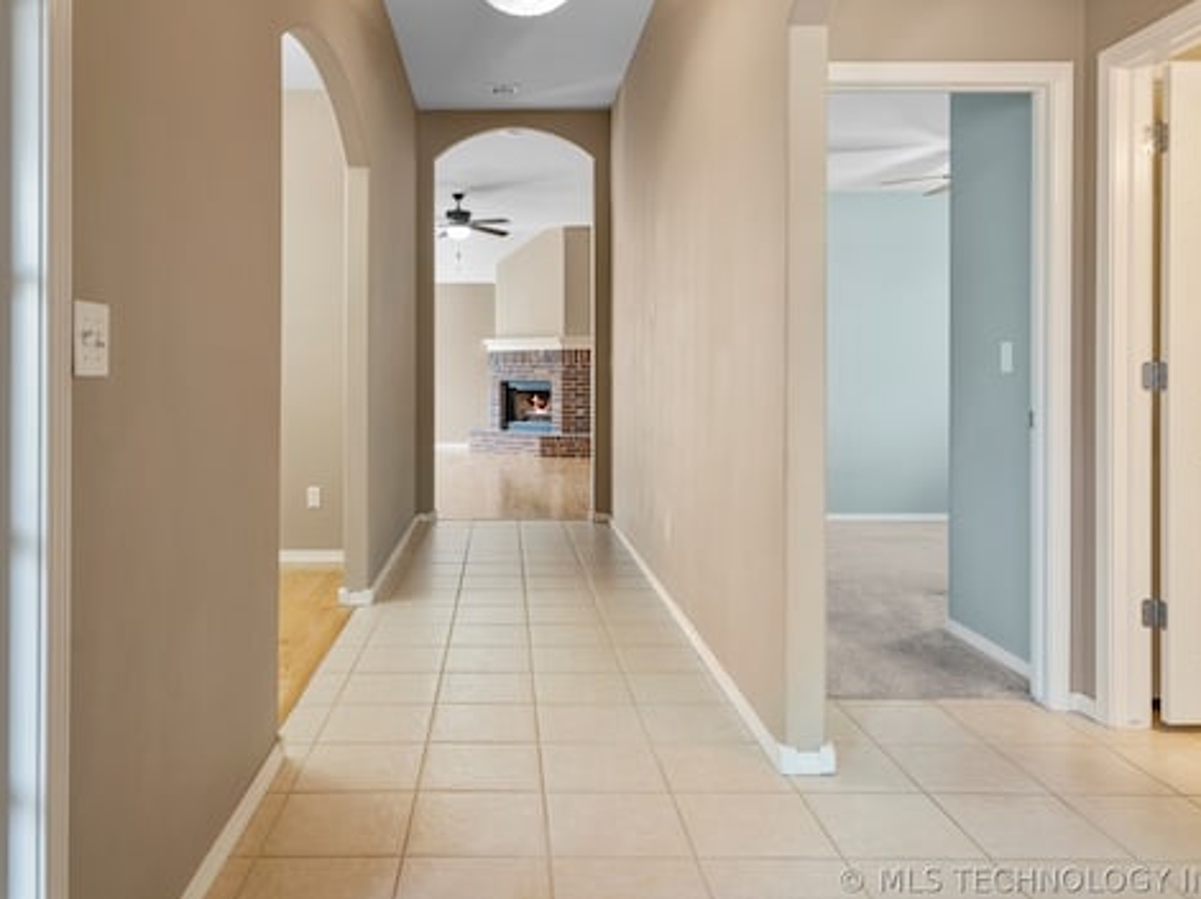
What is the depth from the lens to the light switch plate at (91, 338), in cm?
125.2
